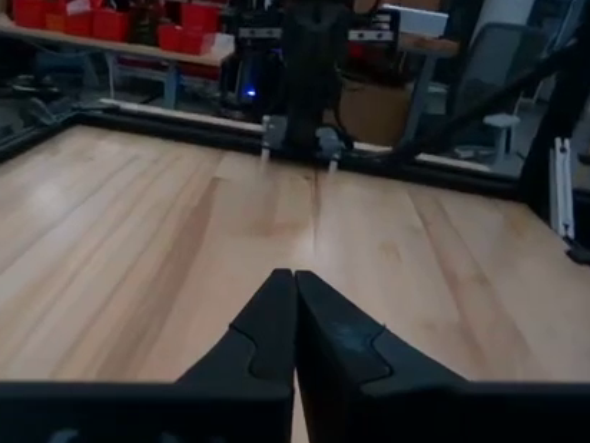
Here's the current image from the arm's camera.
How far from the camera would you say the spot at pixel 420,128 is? Around 2.662 m.
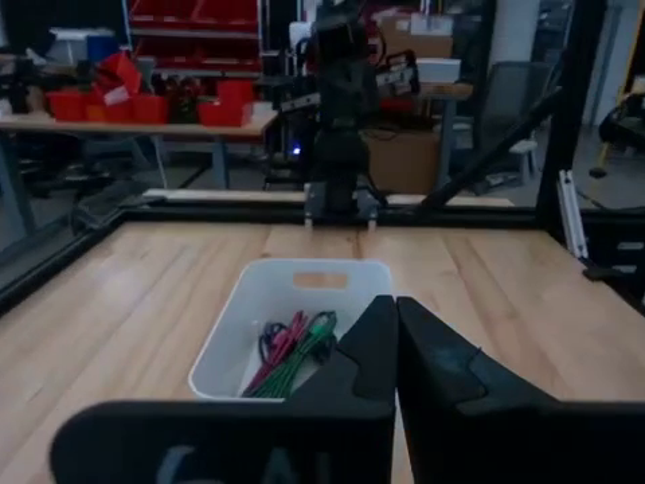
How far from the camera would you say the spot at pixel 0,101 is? Around 2.445 m.
